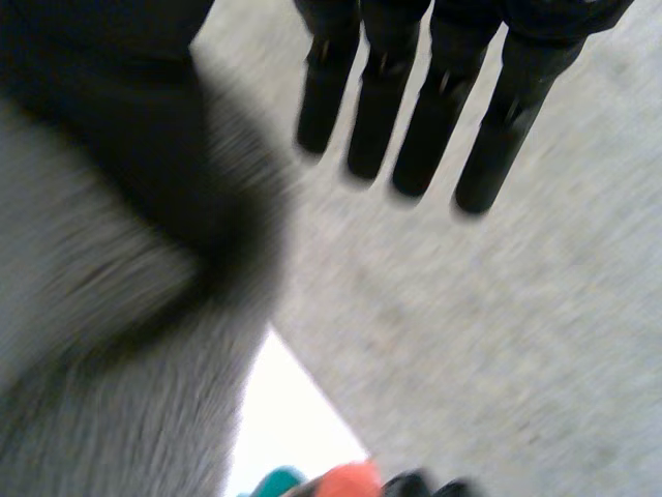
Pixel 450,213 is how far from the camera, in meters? 0.544 m
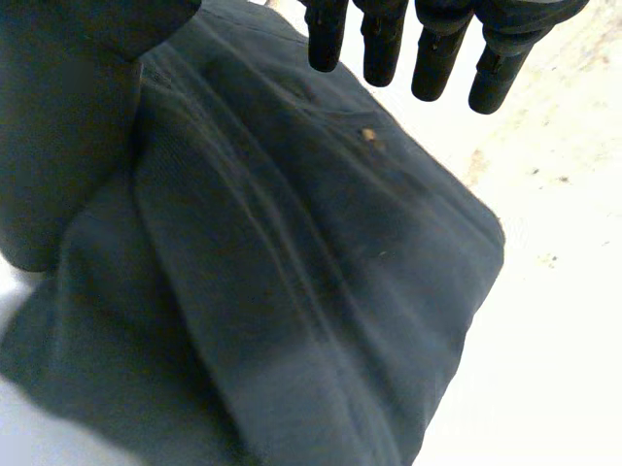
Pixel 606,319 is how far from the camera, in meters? 0.532 m
